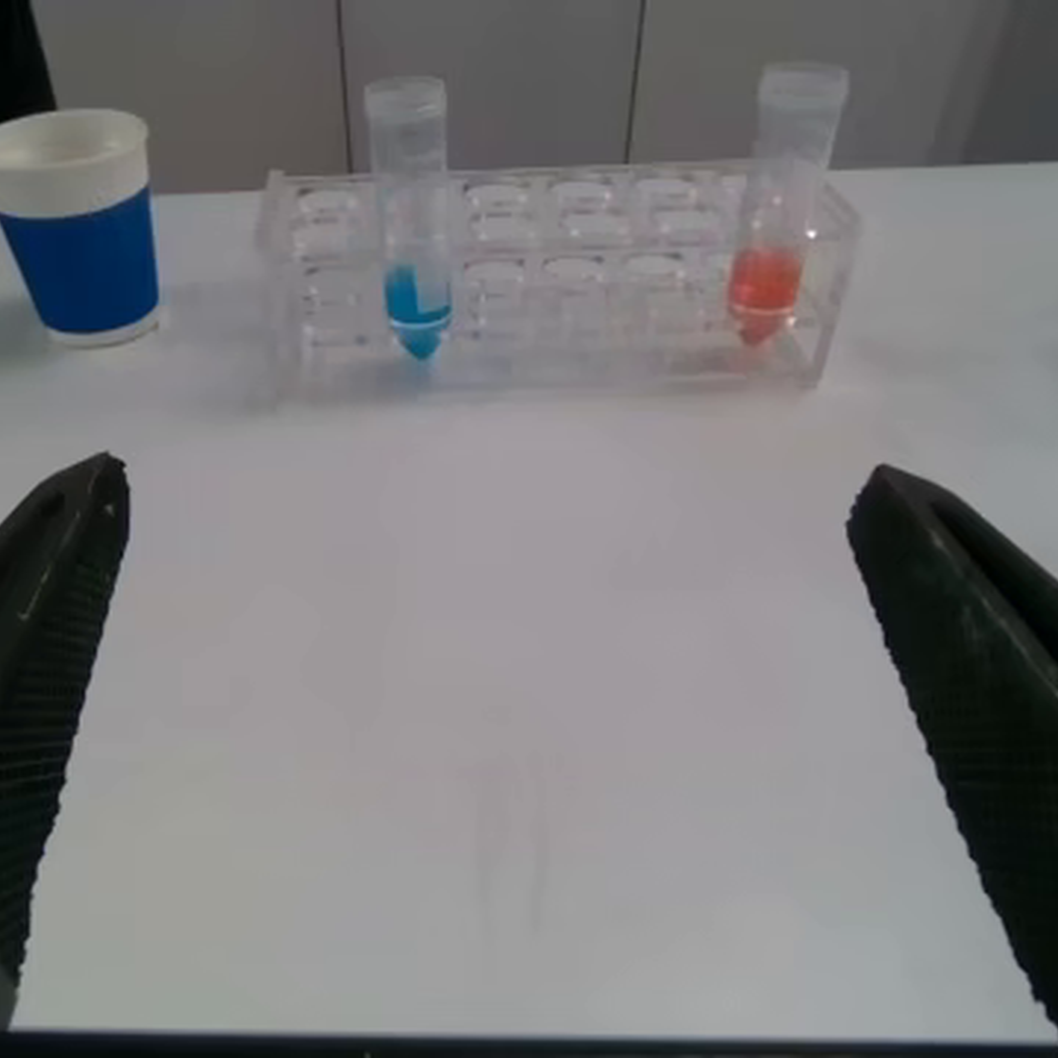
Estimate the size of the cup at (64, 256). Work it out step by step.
Actual size ≈ 10.8 cm
Edges: (53, 114), (72, 346)
Apparent size = √((72 − 53)² + (346 − 114)²) = 233 px
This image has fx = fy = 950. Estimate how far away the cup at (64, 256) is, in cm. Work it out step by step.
Distance = focal length × actual size / apparent size = 950 × 10.8 / 233 = 44.0 cm
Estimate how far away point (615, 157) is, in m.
1.34
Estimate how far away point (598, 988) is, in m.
0.23
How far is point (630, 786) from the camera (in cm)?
26.9
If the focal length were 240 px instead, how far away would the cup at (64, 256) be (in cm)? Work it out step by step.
Distance = focal length × actual size / apparent size = 240 × 10.8 / 233 = 11.1 cm
